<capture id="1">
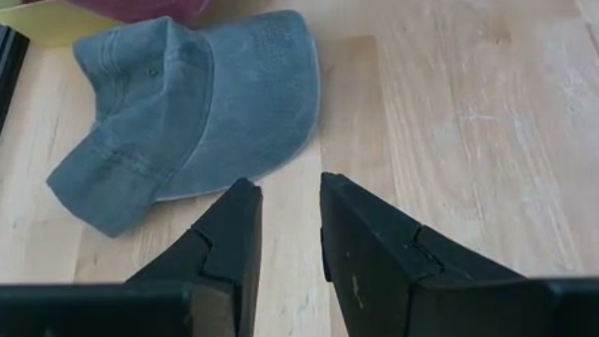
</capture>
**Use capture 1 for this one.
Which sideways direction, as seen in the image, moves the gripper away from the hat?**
right

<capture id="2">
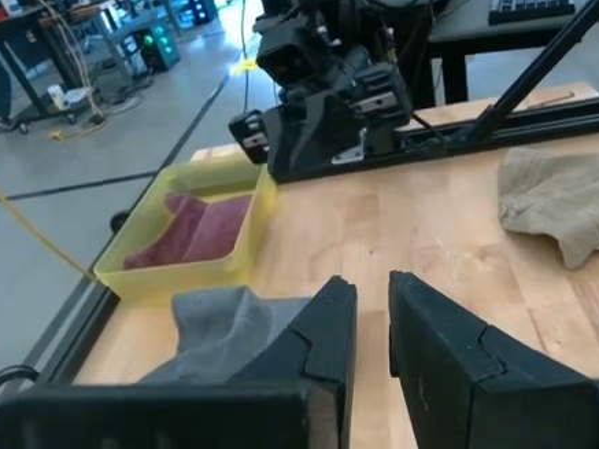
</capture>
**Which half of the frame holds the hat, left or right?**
right

